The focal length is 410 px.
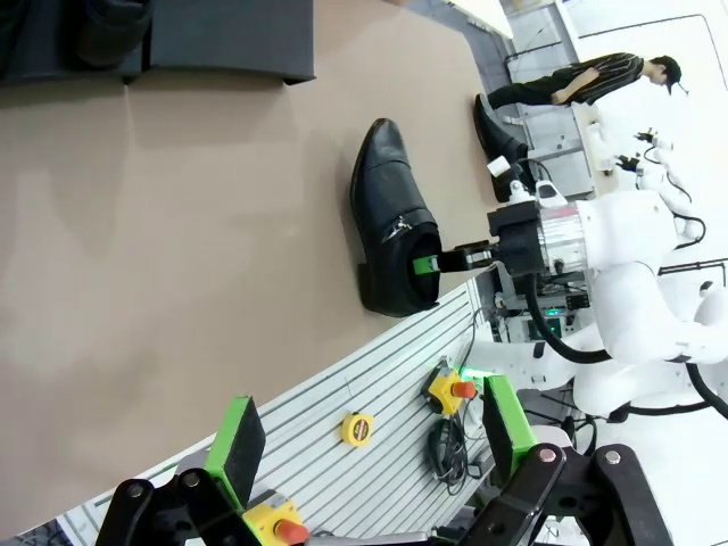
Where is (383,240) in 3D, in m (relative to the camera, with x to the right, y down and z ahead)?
(0.024, -0.050, 0.521)

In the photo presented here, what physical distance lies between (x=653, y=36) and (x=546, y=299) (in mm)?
2541

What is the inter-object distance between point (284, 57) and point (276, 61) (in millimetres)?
14

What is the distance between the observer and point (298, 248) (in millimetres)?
504

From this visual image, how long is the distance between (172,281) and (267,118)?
0.24m

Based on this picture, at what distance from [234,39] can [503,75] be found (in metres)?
4.04

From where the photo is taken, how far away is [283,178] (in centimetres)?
49.6

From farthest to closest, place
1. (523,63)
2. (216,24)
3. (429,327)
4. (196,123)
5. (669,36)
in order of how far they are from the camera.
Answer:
(523,63) > (669,36) > (429,327) > (196,123) > (216,24)

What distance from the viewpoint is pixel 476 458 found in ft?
3.34

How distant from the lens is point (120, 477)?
31.4 cm

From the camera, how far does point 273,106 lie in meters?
0.49

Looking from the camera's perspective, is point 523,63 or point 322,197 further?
point 523,63

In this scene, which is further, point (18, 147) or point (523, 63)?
point (523, 63)

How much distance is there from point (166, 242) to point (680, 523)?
10.895 ft

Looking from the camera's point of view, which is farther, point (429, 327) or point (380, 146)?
point (429, 327)

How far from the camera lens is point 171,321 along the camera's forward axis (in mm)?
377

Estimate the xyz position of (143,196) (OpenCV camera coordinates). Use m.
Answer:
(-0.219, -0.083, 0.364)

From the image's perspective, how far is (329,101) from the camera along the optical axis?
564 mm

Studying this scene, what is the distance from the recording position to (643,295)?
0.41 m

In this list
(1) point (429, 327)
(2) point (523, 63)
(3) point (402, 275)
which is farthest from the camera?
(2) point (523, 63)

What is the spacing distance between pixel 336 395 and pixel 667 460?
9.073 ft

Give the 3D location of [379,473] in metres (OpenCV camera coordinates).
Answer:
(0.029, 0.386, 0.767)

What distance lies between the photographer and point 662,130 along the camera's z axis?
263.5 centimetres
